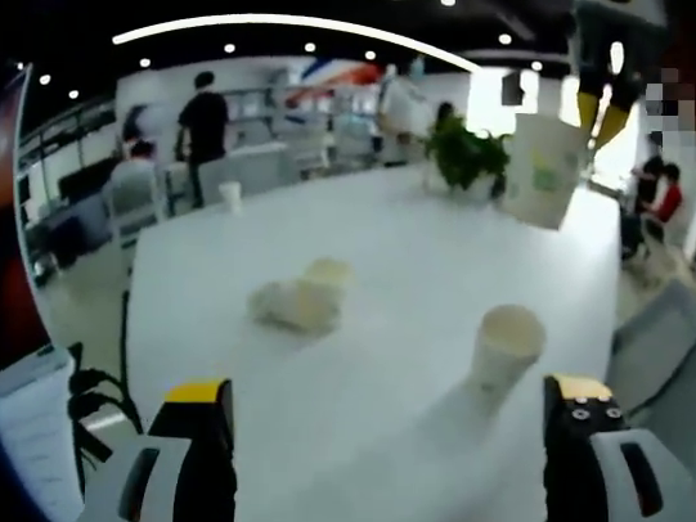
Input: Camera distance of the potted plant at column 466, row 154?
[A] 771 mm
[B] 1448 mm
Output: [A]
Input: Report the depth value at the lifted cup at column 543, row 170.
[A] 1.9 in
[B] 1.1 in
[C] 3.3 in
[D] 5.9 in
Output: [D]
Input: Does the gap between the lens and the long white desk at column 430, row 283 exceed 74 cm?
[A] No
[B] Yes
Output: [A]
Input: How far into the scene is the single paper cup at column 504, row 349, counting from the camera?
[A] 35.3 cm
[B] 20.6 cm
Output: [B]
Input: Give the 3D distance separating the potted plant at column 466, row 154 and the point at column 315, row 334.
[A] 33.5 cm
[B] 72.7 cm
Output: [B]
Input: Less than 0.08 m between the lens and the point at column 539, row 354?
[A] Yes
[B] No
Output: [B]
